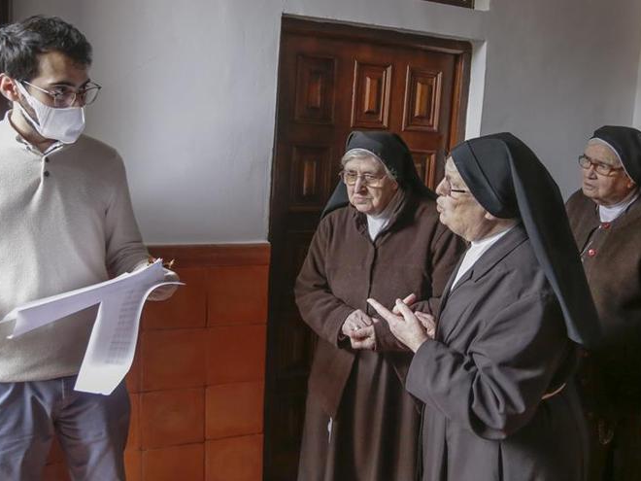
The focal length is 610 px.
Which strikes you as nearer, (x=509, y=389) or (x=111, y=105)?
(x=509, y=389)

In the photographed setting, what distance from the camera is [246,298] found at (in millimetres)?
2428

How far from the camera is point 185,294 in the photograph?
230 cm

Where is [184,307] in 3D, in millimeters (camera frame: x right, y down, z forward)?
(-514, 252, 2303)

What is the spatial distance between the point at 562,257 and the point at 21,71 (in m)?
1.43

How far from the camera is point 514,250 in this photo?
5.02 ft

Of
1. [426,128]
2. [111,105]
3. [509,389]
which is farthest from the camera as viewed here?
[426,128]

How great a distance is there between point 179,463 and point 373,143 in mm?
1456

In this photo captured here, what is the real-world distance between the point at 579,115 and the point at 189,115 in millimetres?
2141

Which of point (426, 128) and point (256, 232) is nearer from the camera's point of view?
point (256, 232)

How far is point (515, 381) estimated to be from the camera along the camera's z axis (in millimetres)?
1419

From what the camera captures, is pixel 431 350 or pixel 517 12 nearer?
pixel 431 350

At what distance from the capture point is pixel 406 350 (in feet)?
6.91

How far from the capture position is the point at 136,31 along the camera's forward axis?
213 centimetres

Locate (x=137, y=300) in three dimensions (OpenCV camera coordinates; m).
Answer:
(-0.51, 0.17, 1.72)

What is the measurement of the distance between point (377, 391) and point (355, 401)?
0.31 feet

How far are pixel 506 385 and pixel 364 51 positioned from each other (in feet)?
5.78

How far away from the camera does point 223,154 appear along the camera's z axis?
2.35 meters

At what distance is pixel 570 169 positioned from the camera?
10.9 ft

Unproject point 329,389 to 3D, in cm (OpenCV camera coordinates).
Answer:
(3, 55, 226)

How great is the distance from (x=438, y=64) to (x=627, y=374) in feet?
5.18

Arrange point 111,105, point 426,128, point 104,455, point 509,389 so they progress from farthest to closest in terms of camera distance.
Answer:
point 426,128
point 111,105
point 104,455
point 509,389

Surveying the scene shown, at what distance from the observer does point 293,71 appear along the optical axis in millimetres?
2581
